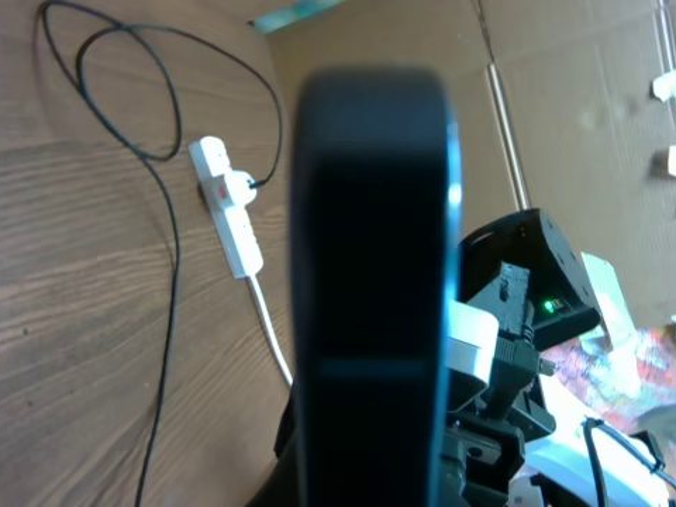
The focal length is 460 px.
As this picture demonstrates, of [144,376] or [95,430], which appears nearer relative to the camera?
[95,430]

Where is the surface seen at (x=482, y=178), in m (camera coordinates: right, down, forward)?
(0.304, -0.158, 0.943)

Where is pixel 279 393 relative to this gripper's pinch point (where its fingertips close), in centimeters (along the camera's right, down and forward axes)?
(-9.6, 18.5, 62.8)

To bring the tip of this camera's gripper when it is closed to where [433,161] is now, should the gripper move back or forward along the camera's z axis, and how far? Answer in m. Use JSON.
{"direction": "back", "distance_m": 0.050}

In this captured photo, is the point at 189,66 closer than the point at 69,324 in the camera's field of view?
No

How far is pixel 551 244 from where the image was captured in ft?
0.722

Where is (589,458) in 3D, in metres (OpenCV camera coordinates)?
(0.187, 0.153, 0.326)

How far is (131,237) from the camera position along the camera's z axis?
1.717ft

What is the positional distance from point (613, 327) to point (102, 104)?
99.9 centimetres

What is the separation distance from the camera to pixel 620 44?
32.04 inches

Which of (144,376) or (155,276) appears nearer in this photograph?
(144,376)

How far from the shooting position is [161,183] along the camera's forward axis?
1.928 feet

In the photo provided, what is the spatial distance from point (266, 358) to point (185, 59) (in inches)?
18.38

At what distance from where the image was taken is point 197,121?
0.694 m

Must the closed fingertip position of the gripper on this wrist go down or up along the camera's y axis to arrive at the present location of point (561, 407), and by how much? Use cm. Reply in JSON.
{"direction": "down", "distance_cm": 7.4}

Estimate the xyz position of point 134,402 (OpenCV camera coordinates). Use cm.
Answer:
(-20.5, 15.0, 47.4)

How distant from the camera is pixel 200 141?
0.647m

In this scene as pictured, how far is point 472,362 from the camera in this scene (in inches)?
5.40

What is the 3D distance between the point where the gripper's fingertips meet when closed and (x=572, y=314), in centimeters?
17.7

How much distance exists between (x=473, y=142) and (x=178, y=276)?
64.8 cm

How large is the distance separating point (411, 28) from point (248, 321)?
0.668 m

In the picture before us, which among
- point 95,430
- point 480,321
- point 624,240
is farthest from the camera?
point 624,240

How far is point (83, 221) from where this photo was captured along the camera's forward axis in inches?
18.53

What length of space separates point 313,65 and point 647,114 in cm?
67.9

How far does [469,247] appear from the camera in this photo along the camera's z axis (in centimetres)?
24.3

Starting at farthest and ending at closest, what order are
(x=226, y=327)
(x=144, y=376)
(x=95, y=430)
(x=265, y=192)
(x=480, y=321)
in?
(x=265, y=192) > (x=226, y=327) > (x=144, y=376) > (x=95, y=430) > (x=480, y=321)

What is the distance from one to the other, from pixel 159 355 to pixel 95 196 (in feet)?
0.601
